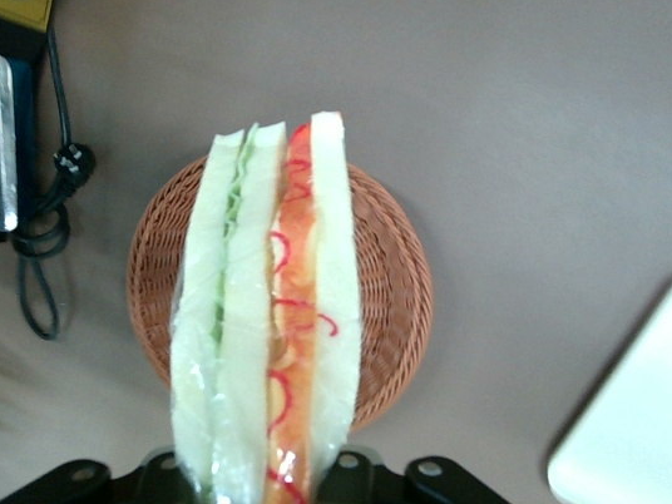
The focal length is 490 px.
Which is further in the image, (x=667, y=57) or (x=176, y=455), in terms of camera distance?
(x=667, y=57)

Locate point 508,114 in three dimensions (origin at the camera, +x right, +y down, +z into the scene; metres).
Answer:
(0.154, -0.123, 0.443)

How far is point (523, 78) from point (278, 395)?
1.373ft

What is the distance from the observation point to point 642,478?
485 mm

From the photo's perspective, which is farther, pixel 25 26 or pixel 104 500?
pixel 25 26

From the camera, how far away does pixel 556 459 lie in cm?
49.5

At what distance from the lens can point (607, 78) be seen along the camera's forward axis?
42.6 centimetres

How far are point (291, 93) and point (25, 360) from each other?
0.449 metres

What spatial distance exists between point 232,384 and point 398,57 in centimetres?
40.7

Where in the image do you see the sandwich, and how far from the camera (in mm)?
(268,330), 110 mm

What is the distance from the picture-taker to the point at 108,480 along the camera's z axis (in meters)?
0.110

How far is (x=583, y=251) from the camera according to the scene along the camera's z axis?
0.456 meters

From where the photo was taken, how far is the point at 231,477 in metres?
0.098

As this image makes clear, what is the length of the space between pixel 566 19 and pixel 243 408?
450 mm

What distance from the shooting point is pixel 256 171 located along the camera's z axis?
14.2 cm

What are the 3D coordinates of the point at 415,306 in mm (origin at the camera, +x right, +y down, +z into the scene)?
(70, 48, 430)

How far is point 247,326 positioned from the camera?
110mm
